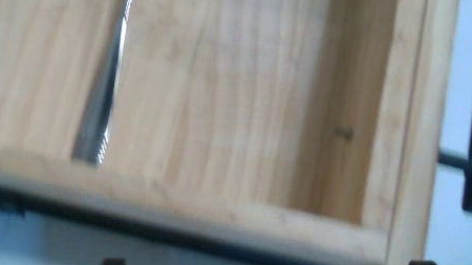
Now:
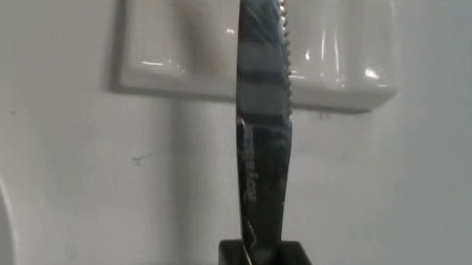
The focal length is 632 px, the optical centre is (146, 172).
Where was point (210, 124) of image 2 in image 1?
out of view
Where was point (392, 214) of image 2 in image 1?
out of view
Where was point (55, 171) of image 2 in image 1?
out of view
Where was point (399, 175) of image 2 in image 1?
out of view
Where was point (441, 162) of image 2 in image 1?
out of view
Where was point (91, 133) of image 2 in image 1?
out of view
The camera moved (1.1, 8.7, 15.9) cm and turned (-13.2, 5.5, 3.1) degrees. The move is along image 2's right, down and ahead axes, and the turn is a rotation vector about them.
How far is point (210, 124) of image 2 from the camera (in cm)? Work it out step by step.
In image 1: out of view, so can't triangulate
Depth: about 24.8 cm
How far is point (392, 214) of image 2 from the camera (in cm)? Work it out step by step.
In image 1: out of view, so can't triangulate
Depth: about 25.0 cm
